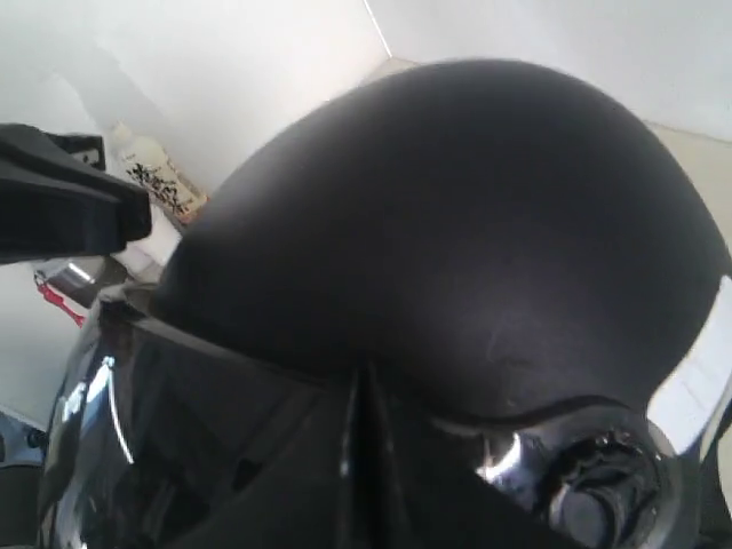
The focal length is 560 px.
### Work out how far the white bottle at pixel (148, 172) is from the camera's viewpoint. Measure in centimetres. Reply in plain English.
The white bottle at pixel (148, 172) appears at a camera distance of 76.9 centimetres.

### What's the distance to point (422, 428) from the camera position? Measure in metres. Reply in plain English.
Measured from the camera, point (422, 428) is 0.088 metres away.

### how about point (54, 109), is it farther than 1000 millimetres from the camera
nope

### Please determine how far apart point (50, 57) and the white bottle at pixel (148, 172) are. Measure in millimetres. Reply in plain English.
As the crow flies, point (50, 57) to the white bottle at pixel (148, 172) is 173 millimetres.

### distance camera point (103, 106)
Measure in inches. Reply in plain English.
In this image, the depth of point (103, 106) is roughly 29.0 inches.

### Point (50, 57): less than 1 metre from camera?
yep

